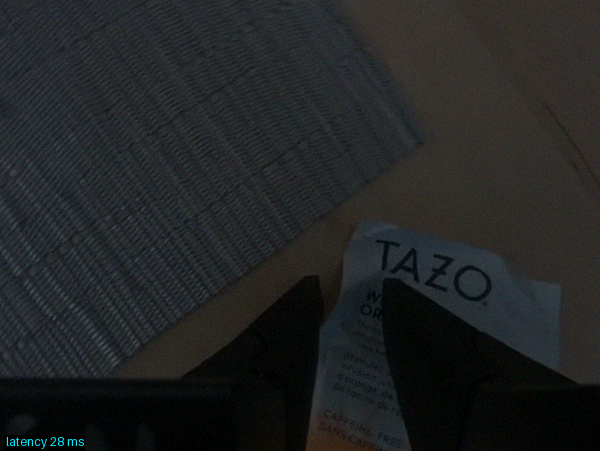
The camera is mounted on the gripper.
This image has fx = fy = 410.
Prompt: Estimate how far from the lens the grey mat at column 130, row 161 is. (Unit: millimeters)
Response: The grey mat at column 130, row 161 sits about 97 millimetres away.

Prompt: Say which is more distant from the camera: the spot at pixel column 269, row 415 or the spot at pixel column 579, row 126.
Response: Farther: the spot at pixel column 579, row 126

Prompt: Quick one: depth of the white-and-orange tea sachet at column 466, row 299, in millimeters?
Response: Maybe 103 millimetres.

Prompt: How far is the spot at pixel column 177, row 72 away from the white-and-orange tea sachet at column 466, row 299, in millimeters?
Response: About 92 millimetres.

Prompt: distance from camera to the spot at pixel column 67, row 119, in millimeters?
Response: 96 millimetres.

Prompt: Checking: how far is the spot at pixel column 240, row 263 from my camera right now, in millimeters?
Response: Roughly 100 millimetres.

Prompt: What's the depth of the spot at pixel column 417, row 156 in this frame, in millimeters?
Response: It's roughly 106 millimetres from the lens.

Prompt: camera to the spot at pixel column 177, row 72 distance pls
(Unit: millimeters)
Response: 100 millimetres or so.

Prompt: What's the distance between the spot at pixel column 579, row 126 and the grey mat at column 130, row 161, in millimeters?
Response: Around 121 millimetres.

